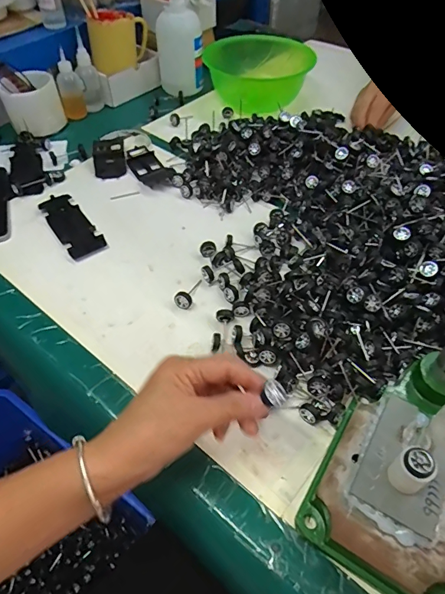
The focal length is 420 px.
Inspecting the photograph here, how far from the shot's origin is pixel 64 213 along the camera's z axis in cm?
57.7

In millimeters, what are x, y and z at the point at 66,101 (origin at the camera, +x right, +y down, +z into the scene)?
(-268, -335, 728)

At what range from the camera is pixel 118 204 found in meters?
0.60

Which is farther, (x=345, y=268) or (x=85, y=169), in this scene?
(x=85, y=169)

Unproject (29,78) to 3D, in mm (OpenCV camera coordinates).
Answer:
(-314, -355, 690)

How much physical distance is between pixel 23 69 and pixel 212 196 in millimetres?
438

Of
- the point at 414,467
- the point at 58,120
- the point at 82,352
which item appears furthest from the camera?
the point at 58,120

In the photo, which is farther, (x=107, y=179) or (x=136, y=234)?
(x=107, y=179)

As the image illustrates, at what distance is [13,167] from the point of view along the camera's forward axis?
0.64 meters

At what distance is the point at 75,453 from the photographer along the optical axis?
0.994ft

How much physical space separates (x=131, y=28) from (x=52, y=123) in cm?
21.6

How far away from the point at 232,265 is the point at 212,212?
111 millimetres

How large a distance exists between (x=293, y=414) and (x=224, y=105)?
56.9cm

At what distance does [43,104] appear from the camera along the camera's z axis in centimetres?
69.2

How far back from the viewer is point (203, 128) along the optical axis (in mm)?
706

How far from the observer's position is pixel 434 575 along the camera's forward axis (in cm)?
29.2

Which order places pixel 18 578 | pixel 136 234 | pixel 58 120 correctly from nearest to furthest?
1. pixel 136 234
2. pixel 58 120
3. pixel 18 578

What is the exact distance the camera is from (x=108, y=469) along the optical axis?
292mm

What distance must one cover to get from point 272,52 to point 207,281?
0.56 m

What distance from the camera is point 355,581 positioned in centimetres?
31.8

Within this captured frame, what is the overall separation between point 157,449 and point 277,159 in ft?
1.54

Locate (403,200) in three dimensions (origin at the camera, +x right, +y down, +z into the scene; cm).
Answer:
(21.4, -11.4, 50.0)

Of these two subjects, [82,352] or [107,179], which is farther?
[107,179]
